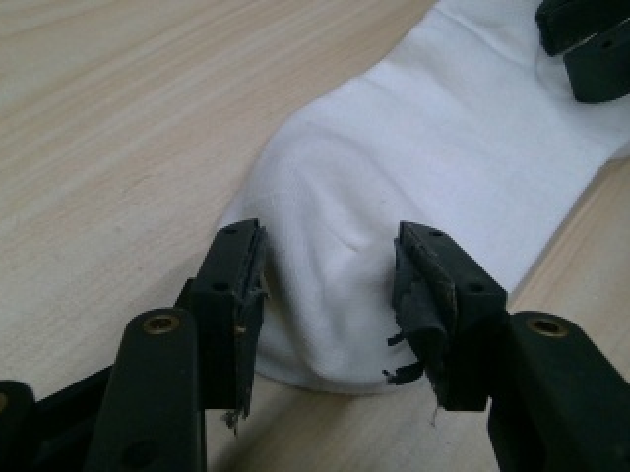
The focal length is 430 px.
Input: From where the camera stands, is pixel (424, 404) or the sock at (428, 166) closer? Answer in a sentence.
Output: Pixel (424, 404) is in front.
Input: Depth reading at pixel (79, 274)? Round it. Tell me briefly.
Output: 0.11 meters, roughly.
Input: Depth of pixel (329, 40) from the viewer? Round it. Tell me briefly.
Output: Depth: 0.17 meters.
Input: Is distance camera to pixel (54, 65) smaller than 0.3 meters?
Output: Yes.
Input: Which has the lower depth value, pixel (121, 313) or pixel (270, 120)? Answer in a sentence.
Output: Pixel (121, 313) is closest.
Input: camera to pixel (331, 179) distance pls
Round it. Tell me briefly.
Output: Somewhere near 0.11 meters.
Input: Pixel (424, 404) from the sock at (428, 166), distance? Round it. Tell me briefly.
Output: Best guess: 0.07 meters.
